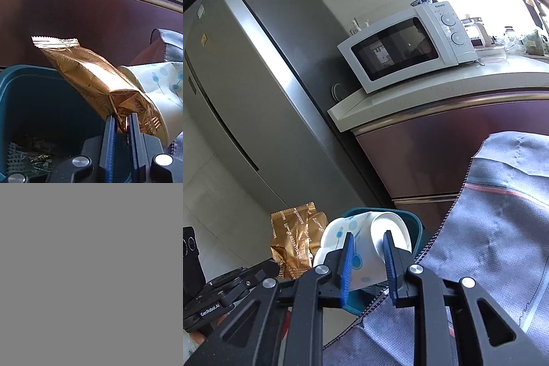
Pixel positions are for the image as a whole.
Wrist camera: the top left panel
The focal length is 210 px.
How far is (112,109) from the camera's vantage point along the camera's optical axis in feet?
0.423

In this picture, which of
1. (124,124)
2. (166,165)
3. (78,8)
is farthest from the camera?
(78,8)

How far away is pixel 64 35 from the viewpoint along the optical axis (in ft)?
1.853

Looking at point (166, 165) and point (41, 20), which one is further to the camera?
point (41, 20)

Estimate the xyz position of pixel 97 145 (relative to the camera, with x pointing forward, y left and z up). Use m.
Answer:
(0.101, -0.003, -0.027)

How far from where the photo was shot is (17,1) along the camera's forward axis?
1.511 feet

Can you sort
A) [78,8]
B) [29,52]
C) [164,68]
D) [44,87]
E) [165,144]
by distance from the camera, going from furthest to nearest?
[29,52], [78,8], [44,87], [164,68], [165,144]

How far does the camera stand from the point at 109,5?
1.707 ft

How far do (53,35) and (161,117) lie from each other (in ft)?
1.536

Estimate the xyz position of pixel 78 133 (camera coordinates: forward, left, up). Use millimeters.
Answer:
(405, 27, -83)

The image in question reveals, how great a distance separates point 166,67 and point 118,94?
9.3 centimetres

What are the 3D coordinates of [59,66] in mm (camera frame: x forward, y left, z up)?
(142, 22, 17)

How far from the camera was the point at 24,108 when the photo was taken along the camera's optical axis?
0.346 metres

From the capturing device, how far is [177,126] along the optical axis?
0.539ft

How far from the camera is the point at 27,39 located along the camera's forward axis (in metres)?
0.551

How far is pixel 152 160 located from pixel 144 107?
0.065 m

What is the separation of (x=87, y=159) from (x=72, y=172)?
0.011 m

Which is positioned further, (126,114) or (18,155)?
(18,155)

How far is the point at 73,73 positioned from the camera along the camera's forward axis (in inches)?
5.46

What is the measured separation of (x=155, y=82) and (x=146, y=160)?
0.370 feet

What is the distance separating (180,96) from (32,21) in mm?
451

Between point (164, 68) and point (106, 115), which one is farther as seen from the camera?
point (164, 68)

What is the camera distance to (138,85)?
0.180 meters
